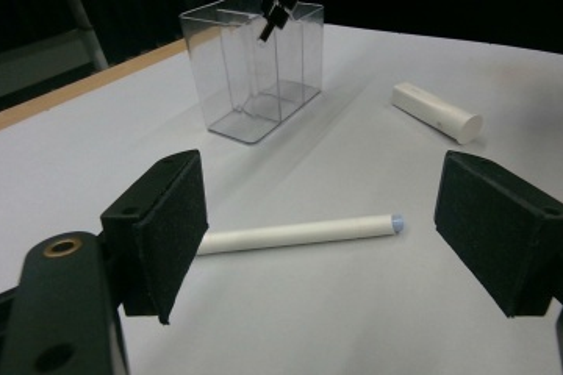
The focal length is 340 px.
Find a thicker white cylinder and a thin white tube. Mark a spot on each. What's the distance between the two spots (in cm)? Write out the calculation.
Thicker white cylinder: pixel (437, 110), depth ~ 29.4 cm
Thin white tube: pixel (297, 233), depth ~ 20.9 cm
Offset in the image plane ~ 15.4 cm
Depth offset = 29.4 - 20.9 = 8.5 cm
Distance = sqrt(offset in the image plane**2 + depth offset**2) = sqrt(15.4**2 + 8.5**2) = 17.6 cm
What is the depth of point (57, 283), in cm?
6.2
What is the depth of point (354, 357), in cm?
16.0
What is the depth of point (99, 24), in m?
1.703
